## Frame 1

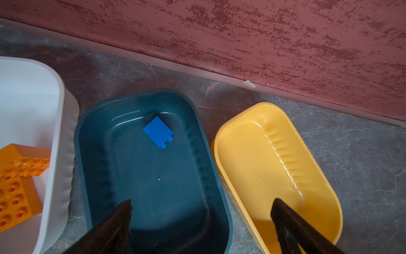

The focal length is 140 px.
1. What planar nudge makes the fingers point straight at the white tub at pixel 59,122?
0.171 meters left, 0.013 meters up
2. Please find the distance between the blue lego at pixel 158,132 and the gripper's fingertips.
roughly 0.161 meters
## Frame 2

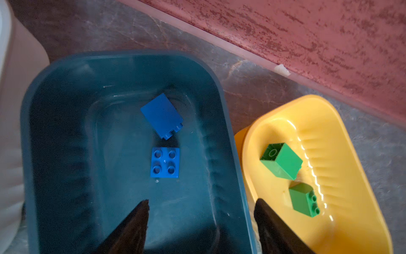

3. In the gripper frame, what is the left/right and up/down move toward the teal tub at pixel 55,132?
0.126 meters left, 0.028 meters up
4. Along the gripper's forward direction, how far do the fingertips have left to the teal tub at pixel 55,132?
roughly 0.049 meters
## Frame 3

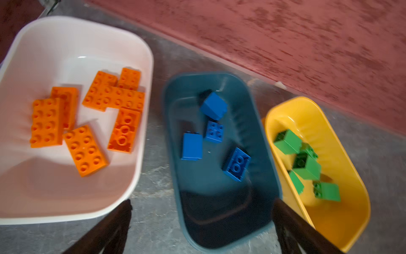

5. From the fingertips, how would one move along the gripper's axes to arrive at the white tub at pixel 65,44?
0.213 meters left, 0.095 meters up, 0.199 meters forward
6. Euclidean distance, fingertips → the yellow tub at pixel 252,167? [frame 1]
roughly 0.225 meters
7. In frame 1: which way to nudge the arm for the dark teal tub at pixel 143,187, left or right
left
